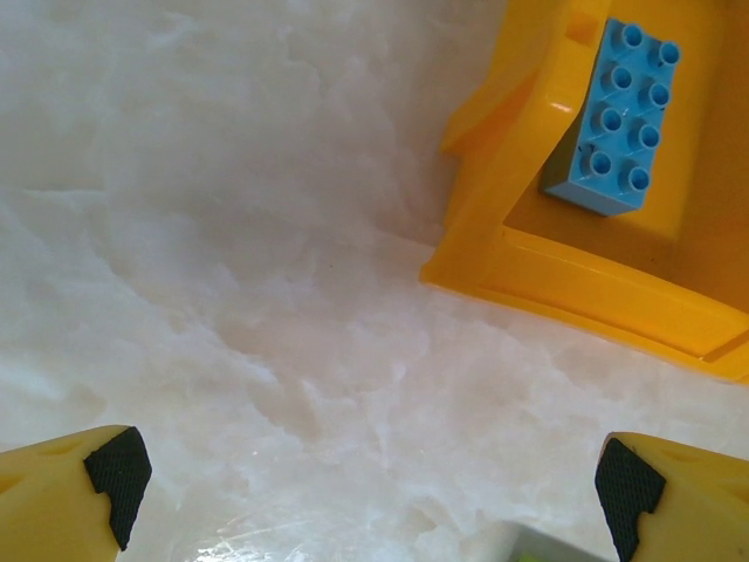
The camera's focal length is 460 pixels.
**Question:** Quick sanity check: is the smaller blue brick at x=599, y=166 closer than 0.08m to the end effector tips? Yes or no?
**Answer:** no

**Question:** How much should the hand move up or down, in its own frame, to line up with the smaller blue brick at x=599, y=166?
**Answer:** up: 0.038m

